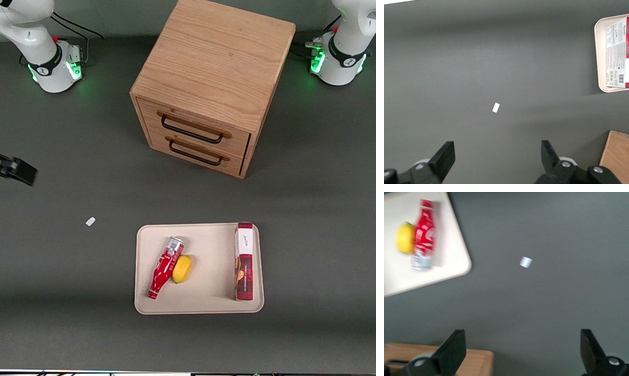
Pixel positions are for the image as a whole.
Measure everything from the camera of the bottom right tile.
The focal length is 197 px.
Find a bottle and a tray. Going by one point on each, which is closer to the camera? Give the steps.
Bottle: pixel (424, 233), depth ≈ 51.4 cm
Tray: pixel (454, 245), depth ≈ 56.6 cm
Compare the depths: 51.4 < 56.6
Answer: bottle
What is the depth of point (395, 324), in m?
0.592
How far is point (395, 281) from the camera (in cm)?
57.0
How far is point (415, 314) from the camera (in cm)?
59.2
